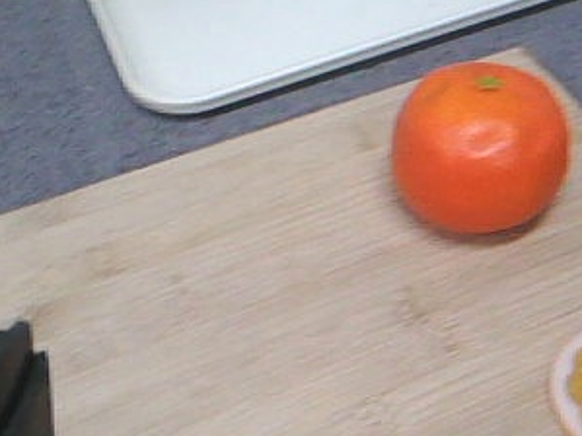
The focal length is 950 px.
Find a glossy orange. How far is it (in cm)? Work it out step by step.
Position in the image: (479, 146)
Endpoints: (392, 147), (569, 147)
Apparent size = 569 - 392 = 177 px
Actual size ≈ 6.7 cm
Depth = focal length * actual size / apparent size = 950 * 6.7 / 177 = 36.0 cm
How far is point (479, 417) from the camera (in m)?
0.324
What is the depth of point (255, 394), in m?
0.334
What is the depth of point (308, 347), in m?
0.347
